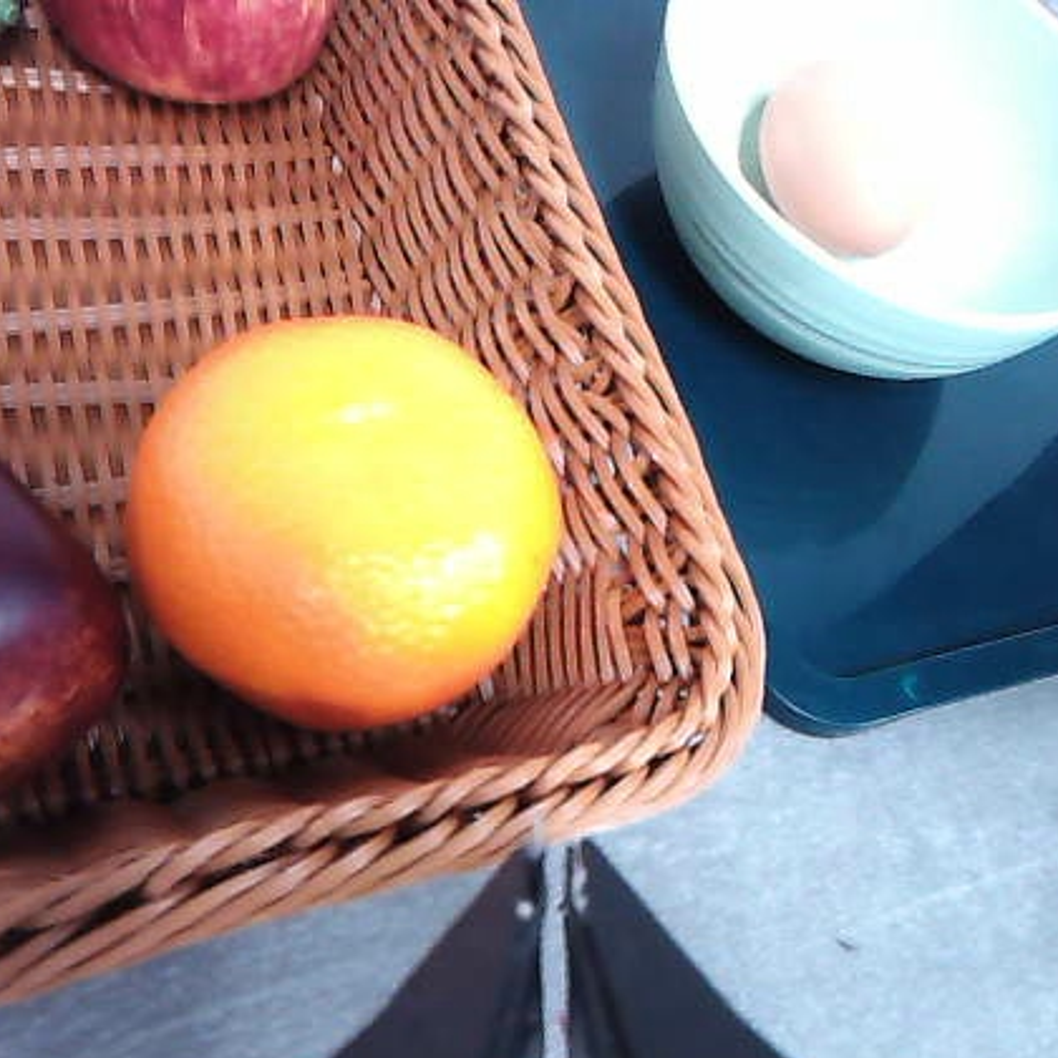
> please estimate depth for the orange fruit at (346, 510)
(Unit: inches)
7
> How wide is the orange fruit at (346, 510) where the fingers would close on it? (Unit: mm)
74
